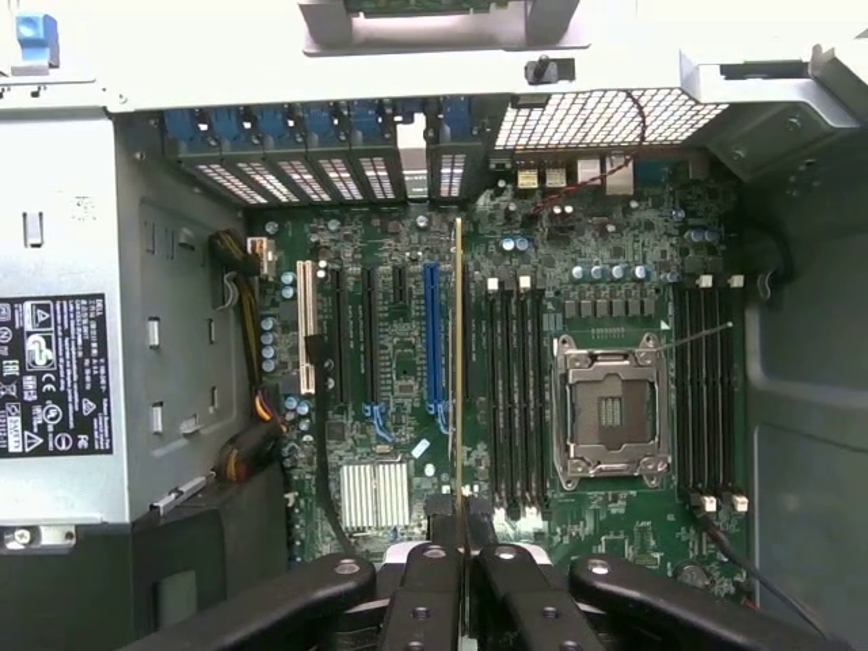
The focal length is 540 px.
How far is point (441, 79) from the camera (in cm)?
20.4
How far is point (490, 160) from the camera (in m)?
0.328
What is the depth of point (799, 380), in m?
0.309
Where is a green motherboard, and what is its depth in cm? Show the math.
Location: (594, 267)
Edges: (281, 394), (742, 375)
Span in the image = √((742 − 281)² + (394 − 375)²) = 461 px
Actual span ≈ 30.8 cm
Distance = focal length × actual span ÷ span in the image = 540 × 30.8 ÷ 461 = 36.1 cm
